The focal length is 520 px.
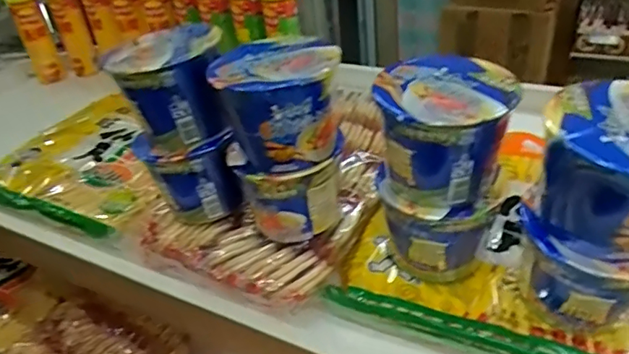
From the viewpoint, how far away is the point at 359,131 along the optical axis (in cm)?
79.0

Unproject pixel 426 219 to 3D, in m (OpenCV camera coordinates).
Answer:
(0.108, 0.042, 0.509)

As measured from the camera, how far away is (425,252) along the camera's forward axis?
0.550 m

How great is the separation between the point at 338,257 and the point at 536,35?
1698mm

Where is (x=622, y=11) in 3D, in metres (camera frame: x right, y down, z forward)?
(1.279, -0.690, 2.180)

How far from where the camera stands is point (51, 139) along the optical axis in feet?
3.618

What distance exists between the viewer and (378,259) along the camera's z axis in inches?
24.11

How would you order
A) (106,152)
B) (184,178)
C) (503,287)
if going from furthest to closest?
(106,152)
(184,178)
(503,287)

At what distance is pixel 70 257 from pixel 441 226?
515 mm

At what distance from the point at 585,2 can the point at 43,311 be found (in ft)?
7.461

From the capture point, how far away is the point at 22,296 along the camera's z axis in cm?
108.6

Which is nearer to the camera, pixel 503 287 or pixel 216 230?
pixel 503 287

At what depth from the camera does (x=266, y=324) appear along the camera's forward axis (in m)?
0.555

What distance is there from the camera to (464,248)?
0.548 meters

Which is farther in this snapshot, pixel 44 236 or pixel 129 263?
pixel 44 236

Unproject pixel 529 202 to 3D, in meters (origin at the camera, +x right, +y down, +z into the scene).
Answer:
(0.202, 0.024, 0.493)

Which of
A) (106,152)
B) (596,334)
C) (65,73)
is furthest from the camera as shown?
(65,73)

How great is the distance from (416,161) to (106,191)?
1.797ft

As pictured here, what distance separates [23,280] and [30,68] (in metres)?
0.837

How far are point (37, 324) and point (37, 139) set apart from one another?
0.364 m

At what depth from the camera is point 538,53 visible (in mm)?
2028

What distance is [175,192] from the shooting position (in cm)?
64.2

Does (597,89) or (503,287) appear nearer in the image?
(597,89)
